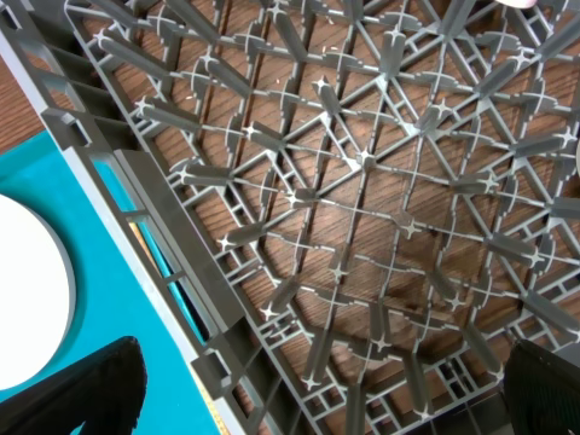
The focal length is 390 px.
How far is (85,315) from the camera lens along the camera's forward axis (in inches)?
15.17

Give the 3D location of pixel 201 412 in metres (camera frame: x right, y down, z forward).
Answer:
(-0.081, 0.180, 0.368)

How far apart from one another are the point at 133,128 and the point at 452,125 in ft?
0.867

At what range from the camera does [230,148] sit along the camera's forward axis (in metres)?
0.329

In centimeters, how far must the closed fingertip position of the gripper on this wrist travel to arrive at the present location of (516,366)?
4.5

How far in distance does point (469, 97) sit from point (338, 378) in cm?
25.5

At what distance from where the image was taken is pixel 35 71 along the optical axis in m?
0.276

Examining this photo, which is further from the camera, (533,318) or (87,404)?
(533,318)

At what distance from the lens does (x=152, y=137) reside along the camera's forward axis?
35.2 cm

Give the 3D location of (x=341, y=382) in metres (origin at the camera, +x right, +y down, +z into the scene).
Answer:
(0.045, 0.141, 0.334)

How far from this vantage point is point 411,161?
1.018 feet

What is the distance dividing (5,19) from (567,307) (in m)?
0.476

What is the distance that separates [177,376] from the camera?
1.215ft

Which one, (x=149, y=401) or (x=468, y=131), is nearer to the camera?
(x=468, y=131)

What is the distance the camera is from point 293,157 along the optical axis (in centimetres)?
32.9

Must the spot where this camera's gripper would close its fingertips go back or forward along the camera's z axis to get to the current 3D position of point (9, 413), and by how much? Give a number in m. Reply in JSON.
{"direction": "back", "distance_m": 0.031}

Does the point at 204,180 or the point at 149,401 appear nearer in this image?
the point at 204,180

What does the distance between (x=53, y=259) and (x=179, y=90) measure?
19.5 centimetres

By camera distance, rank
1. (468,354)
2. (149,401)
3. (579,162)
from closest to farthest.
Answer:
(579,162) < (468,354) < (149,401)

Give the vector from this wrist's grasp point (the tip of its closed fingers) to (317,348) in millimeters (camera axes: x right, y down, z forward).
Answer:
(13, 66, 205)

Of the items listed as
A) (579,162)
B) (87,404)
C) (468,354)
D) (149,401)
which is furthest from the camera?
(149,401)

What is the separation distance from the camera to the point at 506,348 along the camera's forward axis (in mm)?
305

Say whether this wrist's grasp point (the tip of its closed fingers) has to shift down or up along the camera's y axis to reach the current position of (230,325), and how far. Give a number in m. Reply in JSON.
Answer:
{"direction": "down", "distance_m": 0.049}

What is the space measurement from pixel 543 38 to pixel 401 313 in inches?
9.50

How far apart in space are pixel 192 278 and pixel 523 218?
0.261m

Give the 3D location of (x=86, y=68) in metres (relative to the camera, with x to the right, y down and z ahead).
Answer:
(-0.170, -0.126, 0.343)

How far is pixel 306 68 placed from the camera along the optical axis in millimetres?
324
